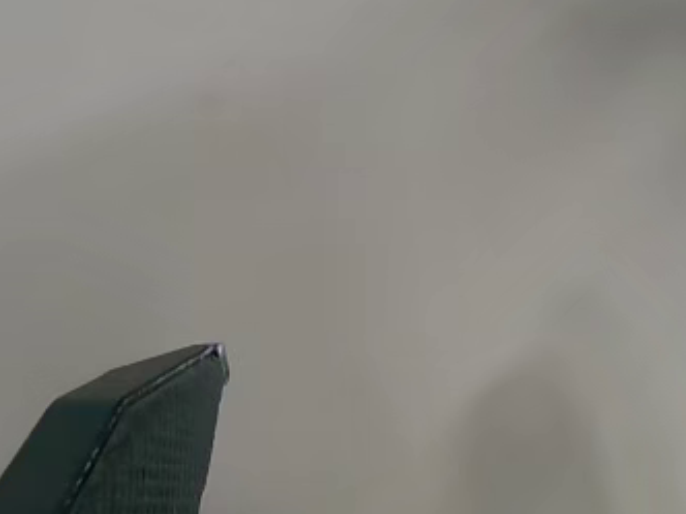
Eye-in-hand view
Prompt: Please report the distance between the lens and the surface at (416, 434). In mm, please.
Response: 127

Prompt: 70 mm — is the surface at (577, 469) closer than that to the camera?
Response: No.

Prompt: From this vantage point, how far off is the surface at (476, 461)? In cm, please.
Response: 12.5

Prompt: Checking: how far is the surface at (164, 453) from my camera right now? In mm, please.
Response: 84

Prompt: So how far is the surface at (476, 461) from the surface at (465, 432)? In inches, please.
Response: 0.2

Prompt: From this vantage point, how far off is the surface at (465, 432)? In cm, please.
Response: 12.9

